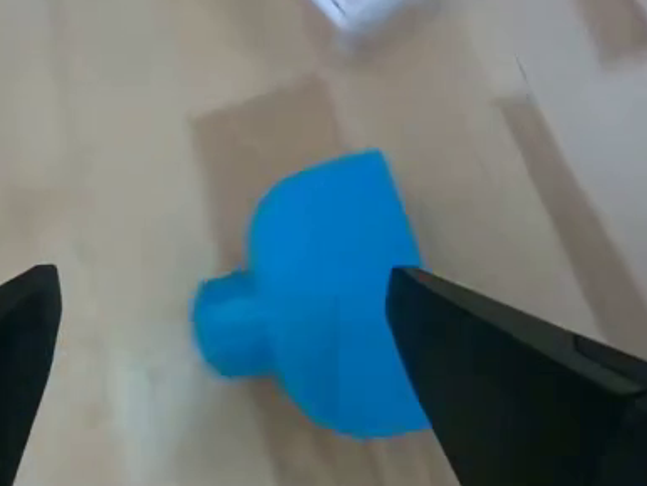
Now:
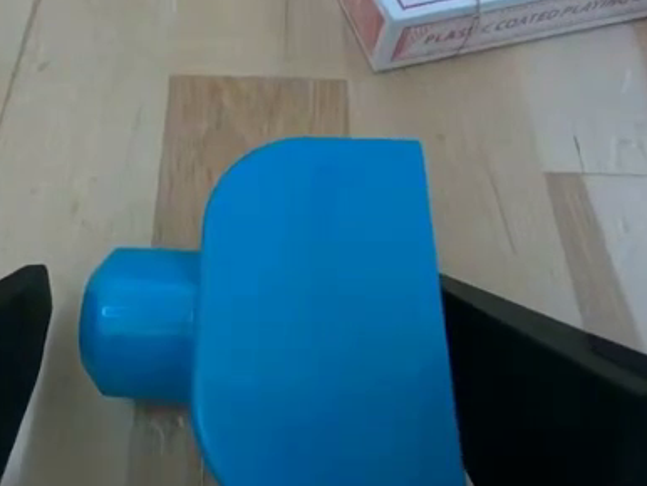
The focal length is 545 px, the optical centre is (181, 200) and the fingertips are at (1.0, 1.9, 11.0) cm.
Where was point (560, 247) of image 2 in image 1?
[524, 167]
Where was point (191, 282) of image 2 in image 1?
[258, 297]
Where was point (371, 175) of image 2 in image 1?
[355, 193]
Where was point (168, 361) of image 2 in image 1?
[257, 349]
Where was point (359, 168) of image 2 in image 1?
[346, 190]
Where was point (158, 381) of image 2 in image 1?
[256, 365]
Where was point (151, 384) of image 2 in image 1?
[252, 367]
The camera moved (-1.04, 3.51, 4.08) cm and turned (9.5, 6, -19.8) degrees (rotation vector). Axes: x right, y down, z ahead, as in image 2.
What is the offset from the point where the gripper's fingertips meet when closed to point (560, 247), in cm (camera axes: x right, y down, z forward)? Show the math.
Same point in image 1: (524, 167)
Lens distortion: small
Without the rotation = (524, 167) rotated by (-9.5, -6, 19.8) degrees = (432, 360)
Shift in x = 432 − 560 = -128 px
Pixels from centre = 432 − 181 = 251 px
Depth = (focal length × move right − pixels from centre × move ahead) ÷ shift = (545 × (-1.04) − 251 × 4.08) ÷ (-128) = (-566.8 − 1024.08) ÷ (-128) = -1590.88 ÷ (-128) = 12.4 cm
Right of the camera = (x − centre x) × depth ÷ focal length = (560 − 181) × 12.4 ÷ 545 = 8.6 cm
Down from the camera = (y − centre y) × depth ÷ focal length = (247 − 200) × 12.4 ÷ 545 = 1.1 cm
From the fingertips = (right, down, depth) − fingertips = (8.6, 1.1, 12.4) − (1.0, 1.9, 11.0) = (7.6, -0.8, 1.4) cm
Between the fingers? no
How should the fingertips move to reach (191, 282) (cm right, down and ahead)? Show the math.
Same point in image 1: (258, 297)
Lens distortion: small
Without the rotation = (258, 297) rotated by (-9.5, -6, 19.8) degrees = (149, 403)
Shift in y = 403 − 282 = 121 px
Pixels from centre = 403 − 200 = 203 px
Depth = (focal length × move down − pixels from centre × move ahead) ÷ shift = (545 × 3.51 − 203 × 4.08) ÷ 121 = (1912.95 − 828.24) ÷ 121 = 1084.71 ÷ 121 = 9.0 cm
Right of the camera = (x − centre x) × depth ÷ focal length = (191 − 181) × 9.0 ÷ 545 = 0.2 cm
Down from the camera = (y − centre y) × depth ÷ focal length = (282 − 200) × 9.0 ÷ 545 = 1.4 cm
From the fingertips = (right, down, depth) − fingertips = (0.2, 1.4, 9.0) − (1.0, 1.9, 11.0) = (-0.8, -0.5, -2.0) cm
Between the fingers? maybe
